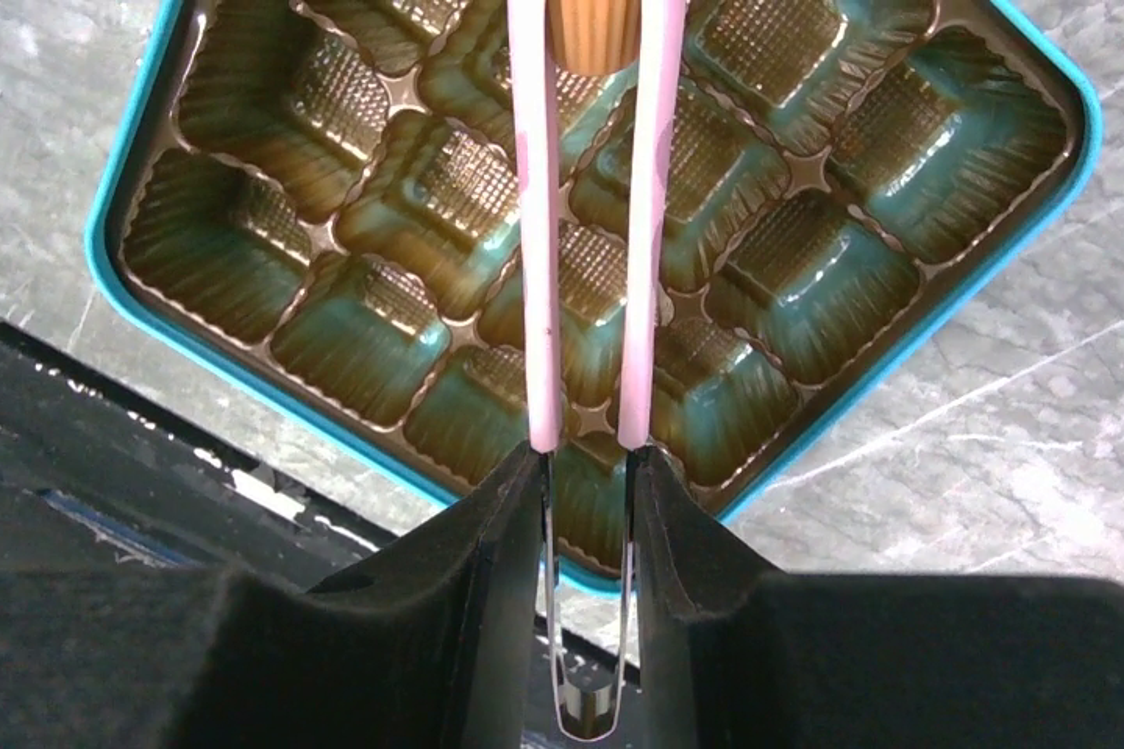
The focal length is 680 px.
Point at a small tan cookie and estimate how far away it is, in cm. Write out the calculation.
Pixel: (597, 31)
Edges: (550, 38), (637, 38)
Size in the image = 637 - 550 = 87 px
Actual size ≈ 1.4 cm
Depth = focal length * actual size / size in the image = 680 * 1.4 / 87 = 10.9 cm
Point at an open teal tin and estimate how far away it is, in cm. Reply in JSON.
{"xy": [940, 297], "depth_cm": 16.4}
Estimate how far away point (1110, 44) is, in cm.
18.4
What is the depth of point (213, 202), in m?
0.20
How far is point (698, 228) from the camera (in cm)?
20.3
